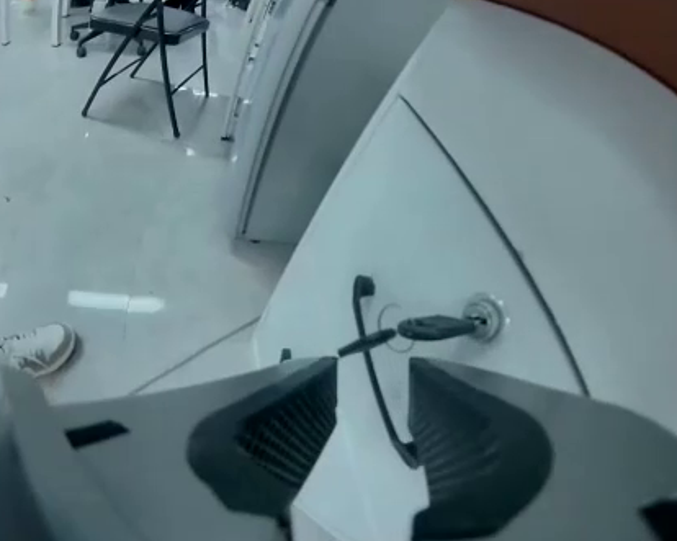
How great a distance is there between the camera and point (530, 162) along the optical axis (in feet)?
0.219

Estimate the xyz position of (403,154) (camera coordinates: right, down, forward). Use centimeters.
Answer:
(3.9, -7.1, 13.6)

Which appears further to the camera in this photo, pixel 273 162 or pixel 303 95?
pixel 273 162

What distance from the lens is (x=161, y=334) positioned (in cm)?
55.1

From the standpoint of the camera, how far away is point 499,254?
8.5 centimetres

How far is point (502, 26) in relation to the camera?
0.064 metres

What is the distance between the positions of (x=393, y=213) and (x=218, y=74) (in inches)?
70.41

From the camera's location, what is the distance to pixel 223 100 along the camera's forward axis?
1.098 m

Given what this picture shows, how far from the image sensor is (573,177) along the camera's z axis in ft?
0.176

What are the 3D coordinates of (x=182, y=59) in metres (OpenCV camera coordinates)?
(-1.072, -1.296, 1.135)

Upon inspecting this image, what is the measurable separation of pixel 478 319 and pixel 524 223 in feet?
0.170

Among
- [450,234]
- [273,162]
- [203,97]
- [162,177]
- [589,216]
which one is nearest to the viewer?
[589,216]

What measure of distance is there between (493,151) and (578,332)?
0.075 metres

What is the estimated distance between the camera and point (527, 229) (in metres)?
0.071

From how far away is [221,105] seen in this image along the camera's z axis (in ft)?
3.518

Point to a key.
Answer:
[442,329]

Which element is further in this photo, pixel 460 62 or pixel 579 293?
pixel 460 62

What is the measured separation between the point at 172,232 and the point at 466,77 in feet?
2.680
